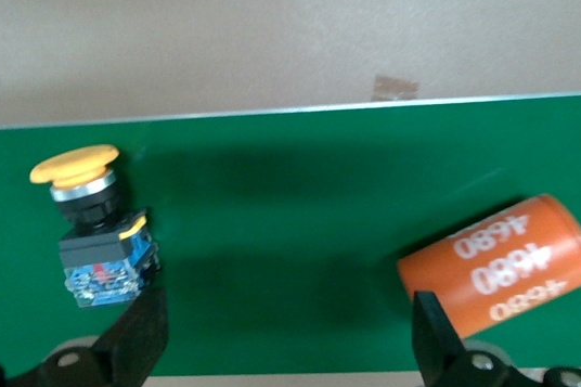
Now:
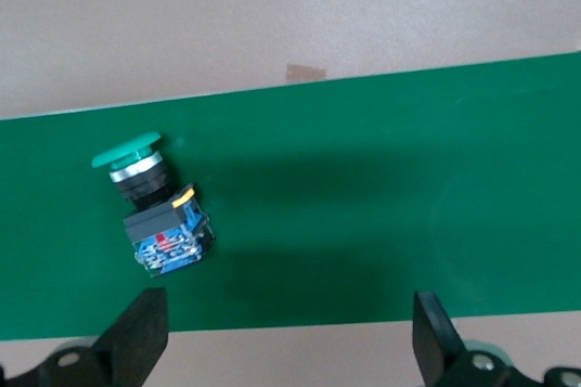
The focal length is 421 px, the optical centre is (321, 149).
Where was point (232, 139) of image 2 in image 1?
[338, 161]
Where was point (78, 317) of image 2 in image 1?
hidden
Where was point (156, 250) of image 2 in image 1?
moved
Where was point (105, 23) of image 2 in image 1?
[170, 17]
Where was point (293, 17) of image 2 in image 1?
[386, 24]
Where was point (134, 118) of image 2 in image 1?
[224, 131]
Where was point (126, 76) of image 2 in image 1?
[189, 78]
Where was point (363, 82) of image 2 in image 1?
[494, 106]
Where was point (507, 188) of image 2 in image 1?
out of view
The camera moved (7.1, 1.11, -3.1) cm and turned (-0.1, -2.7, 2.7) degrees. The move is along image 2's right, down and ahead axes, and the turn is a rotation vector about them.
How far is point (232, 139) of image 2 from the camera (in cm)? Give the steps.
In image 1: (338, 161)
Lens distortion: small
Corrected for the turn = (338, 161) rotated by (0.1, 2.7, -2.7) degrees = (358, 159)
Disparity in x = 358 - 232 = 126 px
Pixels from centre = 358 - 321 = 37 px
Depth = (focal length * move right - pixels from centre * move ahead) / disparity = (421 * 7.1 - 37 * (-3.1)) / 126 = (2989.1 - (-114.7)) / 126 = 3103.8 / 126 = 24.6 cm
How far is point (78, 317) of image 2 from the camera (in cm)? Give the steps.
In image 1: hidden, so can't triangulate
Depth: about 27.3 cm
